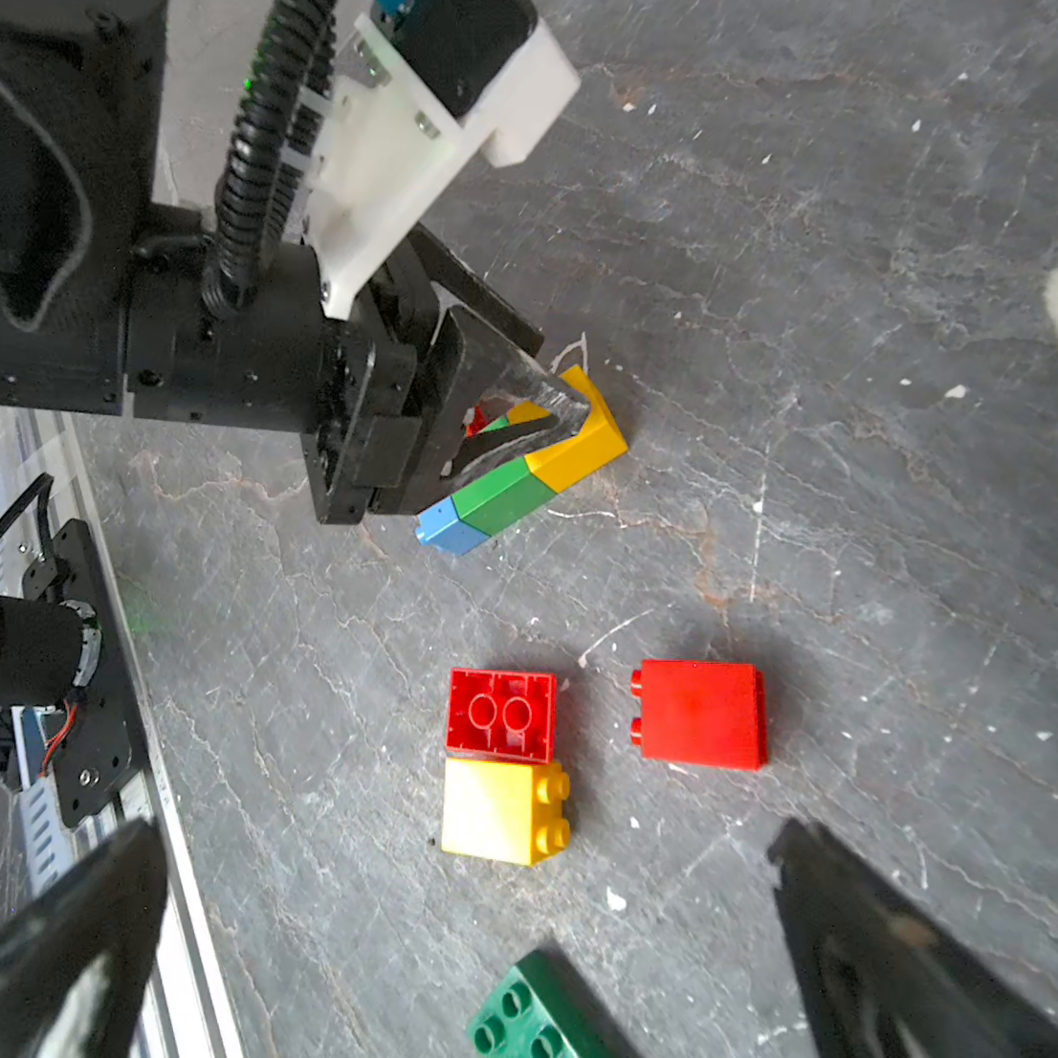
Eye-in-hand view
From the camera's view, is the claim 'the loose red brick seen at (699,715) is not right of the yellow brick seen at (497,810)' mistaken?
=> Yes
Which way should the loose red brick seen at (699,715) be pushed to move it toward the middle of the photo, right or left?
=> Left
